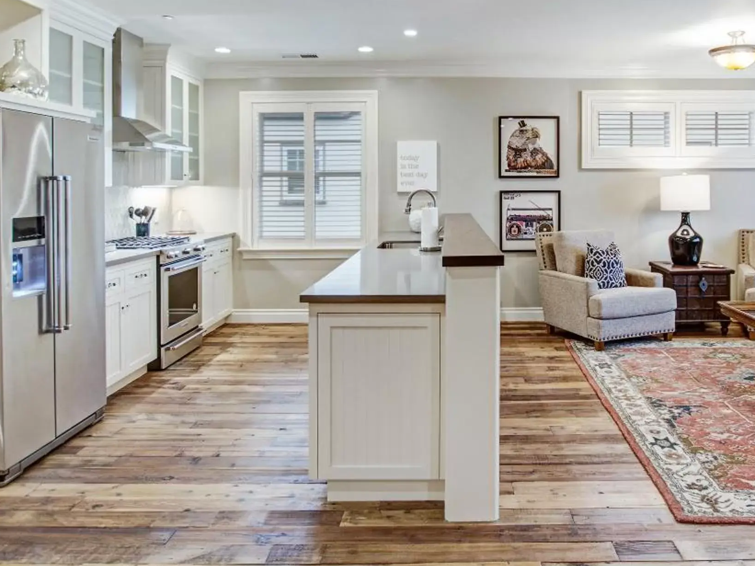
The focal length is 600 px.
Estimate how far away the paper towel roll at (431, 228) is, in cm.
387.8
